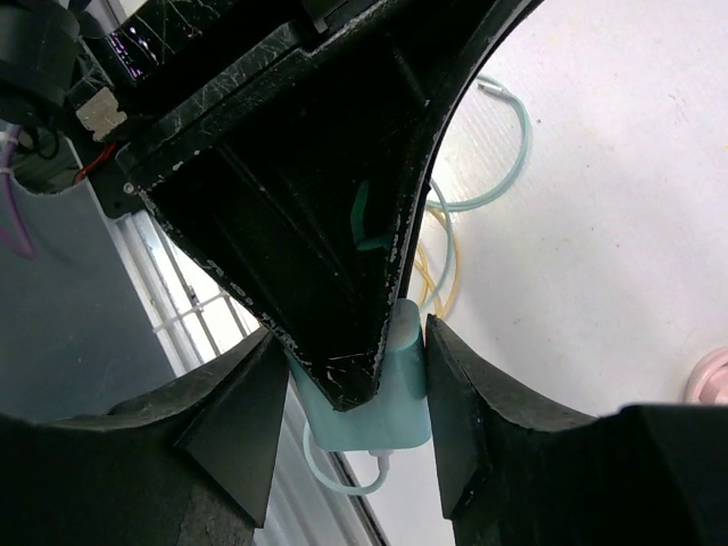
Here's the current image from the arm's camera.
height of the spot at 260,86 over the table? 30.3 cm
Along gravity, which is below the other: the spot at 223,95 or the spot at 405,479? the spot at 405,479
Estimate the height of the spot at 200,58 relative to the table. 30.2 cm
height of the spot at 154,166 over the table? 29.7 cm
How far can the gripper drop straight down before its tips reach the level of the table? 23.0 cm
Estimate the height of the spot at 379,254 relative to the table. 27.5 cm
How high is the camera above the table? 38.0 cm
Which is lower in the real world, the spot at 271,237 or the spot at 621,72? the spot at 621,72
